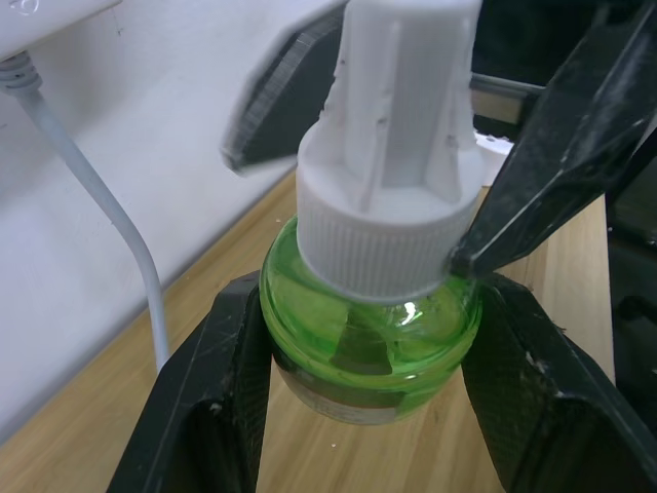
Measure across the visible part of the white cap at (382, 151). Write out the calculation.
Physical span ≈ 2.5 cm
Edge pixels: (299, 151), (478, 151)
Span in the image = 478 - 299 = 179 px
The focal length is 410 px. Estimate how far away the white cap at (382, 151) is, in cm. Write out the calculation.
Distance from the camera = focal length * physical span / span in the image = 410 * 2.5 / 179 = 5.7 cm
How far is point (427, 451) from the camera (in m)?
0.224
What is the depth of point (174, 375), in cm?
6.2
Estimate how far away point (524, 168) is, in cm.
6.2
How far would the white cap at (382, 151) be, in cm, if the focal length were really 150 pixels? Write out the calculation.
Distance from the camera = focal length * physical span / span in the image = 150 * 2.5 / 179 = 2.1 cm
